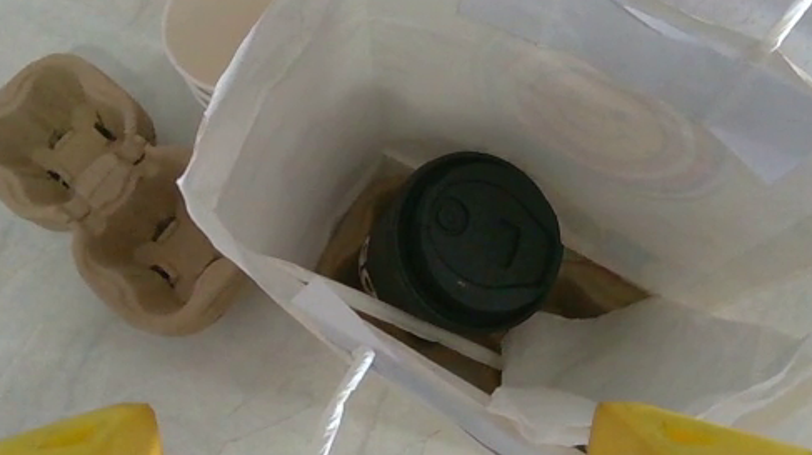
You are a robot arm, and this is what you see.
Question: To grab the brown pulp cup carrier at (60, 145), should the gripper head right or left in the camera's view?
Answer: Left.

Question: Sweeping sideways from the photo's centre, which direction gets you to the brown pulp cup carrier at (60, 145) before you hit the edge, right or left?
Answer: Left.

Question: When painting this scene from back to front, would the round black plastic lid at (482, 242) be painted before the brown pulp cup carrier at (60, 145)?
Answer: No.

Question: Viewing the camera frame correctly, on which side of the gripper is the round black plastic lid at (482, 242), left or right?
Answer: Right.

